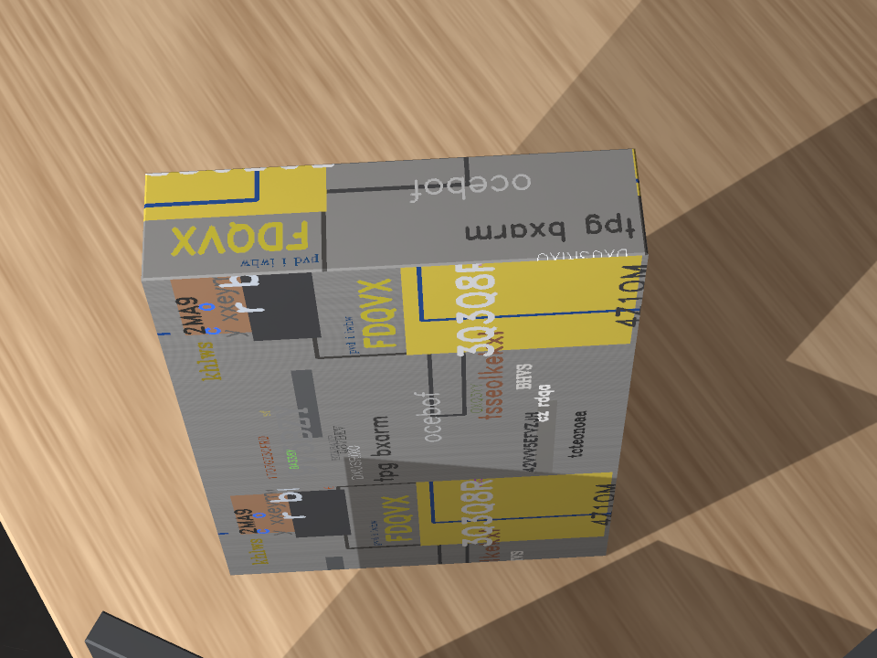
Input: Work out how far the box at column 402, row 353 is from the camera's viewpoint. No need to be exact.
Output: 772 mm
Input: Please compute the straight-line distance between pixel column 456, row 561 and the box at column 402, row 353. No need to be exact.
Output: 223 mm
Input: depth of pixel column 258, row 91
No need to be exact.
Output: 1127 mm
